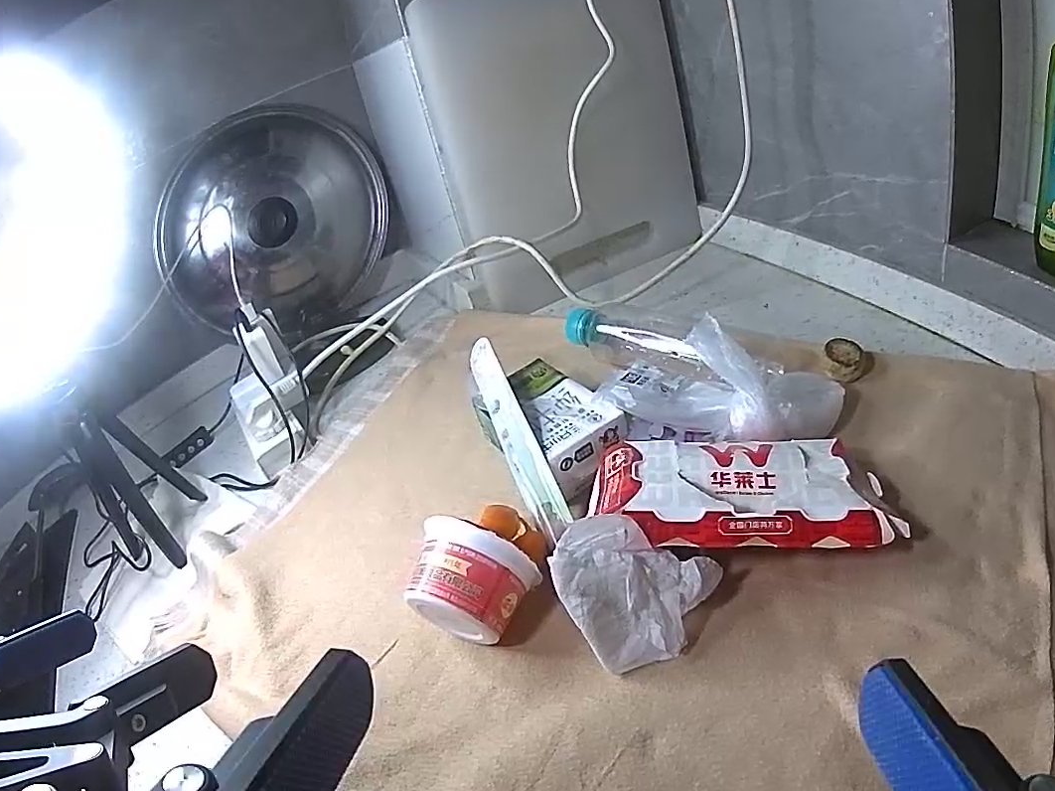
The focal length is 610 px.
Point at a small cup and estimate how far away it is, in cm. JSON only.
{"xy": [469, 578], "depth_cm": 30.4}
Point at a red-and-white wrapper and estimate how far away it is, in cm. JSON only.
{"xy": [748, 495], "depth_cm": 32.6}
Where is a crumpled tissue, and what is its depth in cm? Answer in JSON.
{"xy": [632, 600], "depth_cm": 29.0}
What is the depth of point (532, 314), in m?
0.643
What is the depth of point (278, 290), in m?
0.647
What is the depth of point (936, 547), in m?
0.314
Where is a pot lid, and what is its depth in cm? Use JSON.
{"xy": [273, 228], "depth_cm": 59.6}
